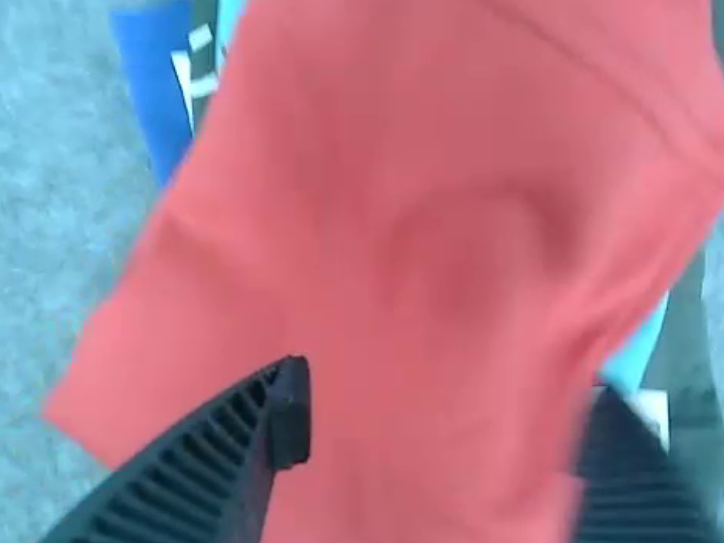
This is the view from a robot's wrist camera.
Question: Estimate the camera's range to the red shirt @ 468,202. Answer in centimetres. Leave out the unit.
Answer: 17.5

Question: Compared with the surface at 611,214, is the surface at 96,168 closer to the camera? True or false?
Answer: False.

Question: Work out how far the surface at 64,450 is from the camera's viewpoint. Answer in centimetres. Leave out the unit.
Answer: 24.8

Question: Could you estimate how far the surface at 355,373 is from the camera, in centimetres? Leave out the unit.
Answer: 18.8

